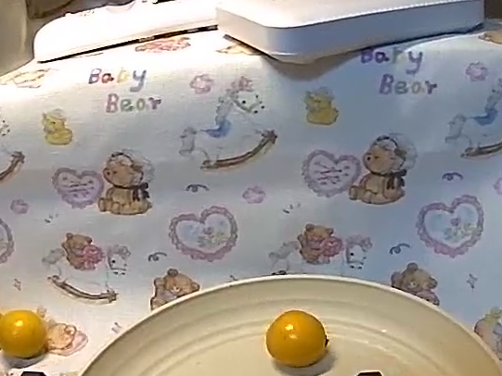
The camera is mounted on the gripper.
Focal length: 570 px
Question: Starting a slow upward pan at the bottom of the picture, which would a viewer see before the other: the small yellow fruit near <296, 340> or the white desk lamp?
[1] the white desk lamp
[2] the small yellow fruit
Answer: 2

Question: If I push the white desk lamp from its right side, will it move toward the centre or away from the centre of the photo?
[1] toward the centre
[2] away from the centre
Answer: 1

